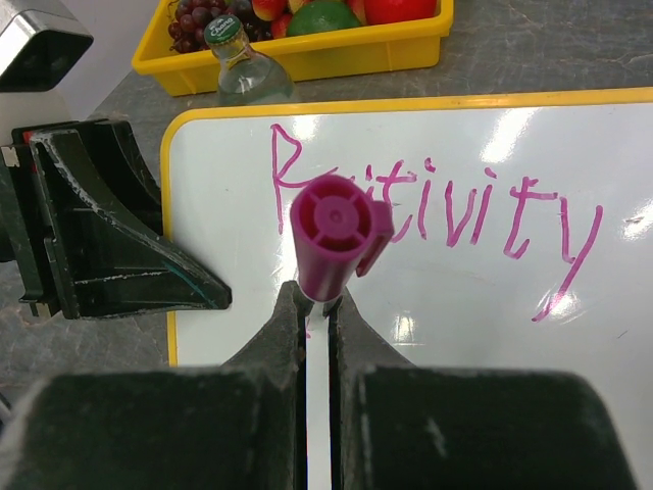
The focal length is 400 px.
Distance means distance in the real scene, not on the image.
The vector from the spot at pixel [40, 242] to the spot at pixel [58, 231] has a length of 1.9 cm.
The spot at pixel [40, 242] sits 20.5 cm from the camera.
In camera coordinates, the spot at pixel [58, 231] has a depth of 19.6 cm.
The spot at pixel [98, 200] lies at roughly 19.8 cm from the camera.
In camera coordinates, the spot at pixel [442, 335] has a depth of 19.3 cm.
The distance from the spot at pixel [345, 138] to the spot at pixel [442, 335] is 10.7 cm.
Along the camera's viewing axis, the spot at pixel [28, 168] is 19.3 cm out.
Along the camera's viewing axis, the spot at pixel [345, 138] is 19.7 cm out.
